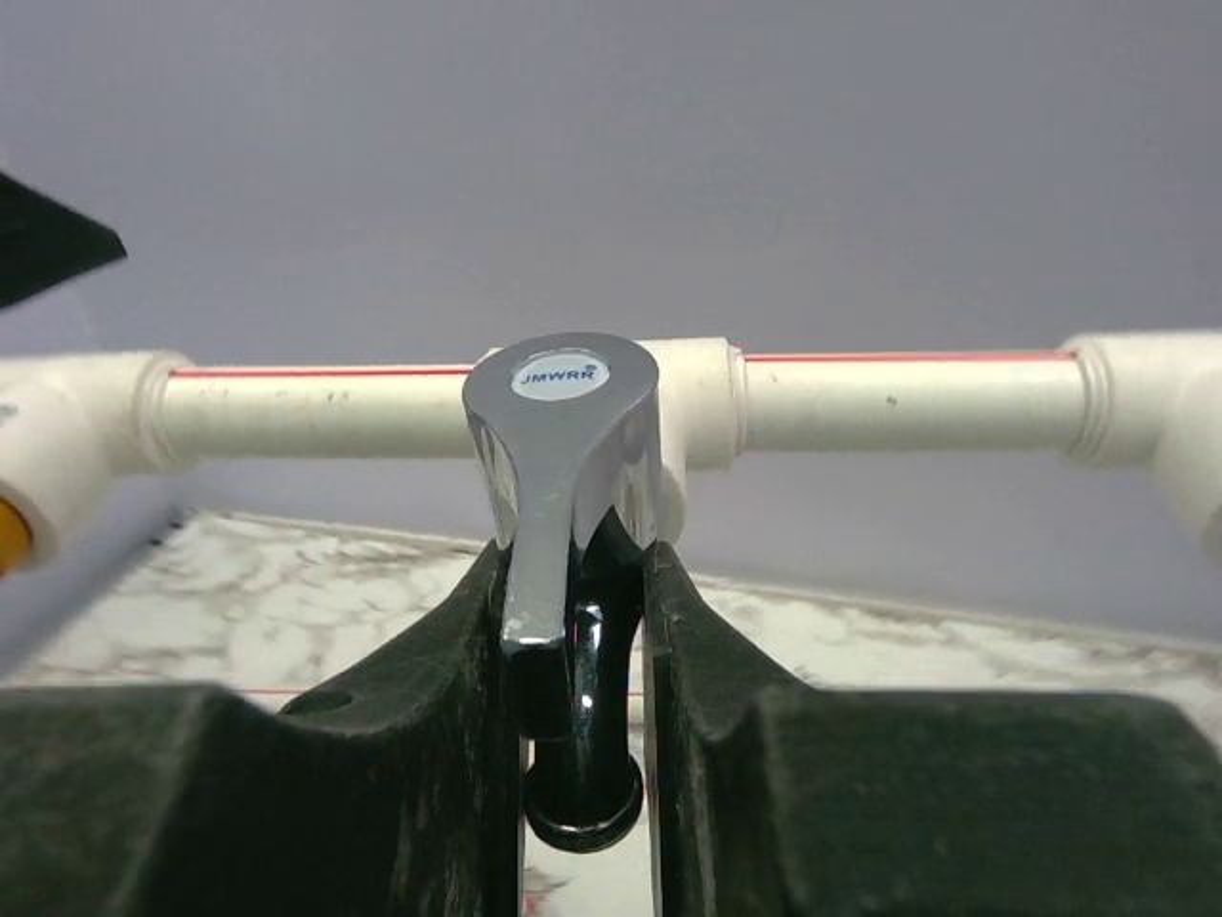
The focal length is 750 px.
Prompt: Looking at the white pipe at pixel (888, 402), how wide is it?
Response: 0.022 metres

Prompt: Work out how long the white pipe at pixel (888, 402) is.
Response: 0.074 metres

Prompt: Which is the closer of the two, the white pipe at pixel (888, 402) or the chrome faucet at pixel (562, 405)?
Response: The chrome faucet

